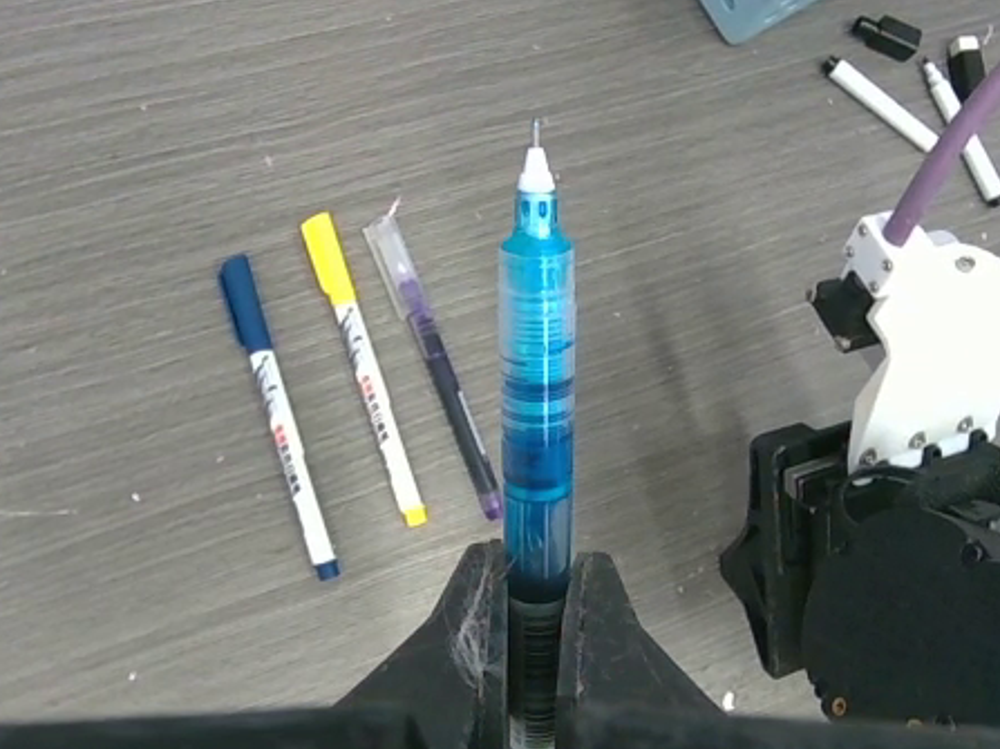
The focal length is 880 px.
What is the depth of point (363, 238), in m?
0.39
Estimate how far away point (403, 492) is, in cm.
37.4
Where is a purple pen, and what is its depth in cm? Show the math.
Pixel: (383, 233)
Opposite edges: (377, 219), (496, 516)
Apparent size = sqrt((496 - 377)^2 + (516 - 219)^2) = 320 px
True size ≈ 14.0 cm
Depth = focal length * true size / apparent size = 880 * 14.0 / 320 = 38.5 cm
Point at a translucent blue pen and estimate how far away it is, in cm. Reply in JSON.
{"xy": [535, 256], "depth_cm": 10.3}
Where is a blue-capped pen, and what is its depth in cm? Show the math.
Pixel: (238, 282)
Opposite edges: (230, 259), (324, 577)
Apparent size = sqrt((324 - 230)^2 + (577 - 259)^2) = 332 px
True size ≈ 13.9 cm
Depth = focal length * true size / apparent size = 880 * 13.9 / 332 = 36.8 cm
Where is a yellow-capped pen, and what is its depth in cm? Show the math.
Pixel: (318, 231)
Opposite edges: (314, 218), (415, 523)
Apparent size = sqrt((415 - 314)^2 + (523 - 218)^2) = 321 px
True size ≈ 13.7 cm
Depth = focal length * true size / apparent size = 880 * 13.7 / 321 = 37.6 cm
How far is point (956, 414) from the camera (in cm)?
28.5
